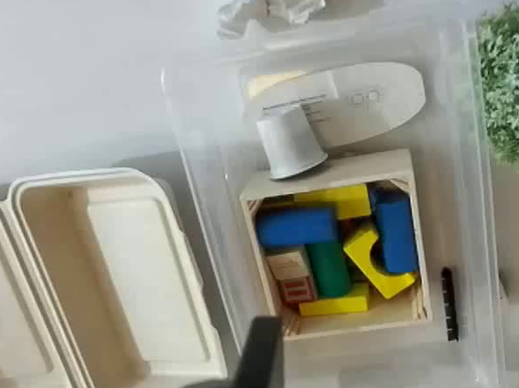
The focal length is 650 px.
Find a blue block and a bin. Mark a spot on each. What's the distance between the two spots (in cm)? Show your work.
Blue block: at (296, 227), depth ≈ 50.7 cm
Bin: at (397, 379), depth ≈ 61.3 cm
Gap across the image ≈ 16.3 cm
Depth gap = 61.3 - 50.7 = 10.6 cm
Straight-line distance = sqrt(gap across the image^2 + depth gap^2) = sqrt(16.3^2 + 10.6^2) = 19.4 cm
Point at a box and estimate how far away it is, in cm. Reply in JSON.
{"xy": [367, 171], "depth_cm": 49.0}
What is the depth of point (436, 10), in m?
0.495
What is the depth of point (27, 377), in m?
0.649
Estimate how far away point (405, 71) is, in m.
0.502
